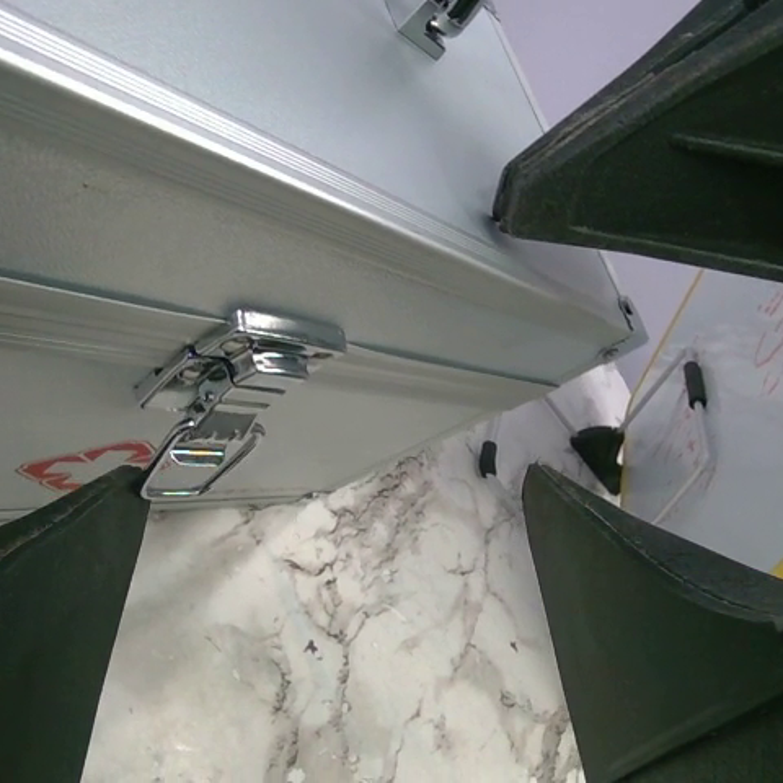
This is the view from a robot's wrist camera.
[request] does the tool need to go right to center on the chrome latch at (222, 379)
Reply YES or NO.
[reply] NO
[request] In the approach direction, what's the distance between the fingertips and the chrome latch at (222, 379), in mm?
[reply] 7mm
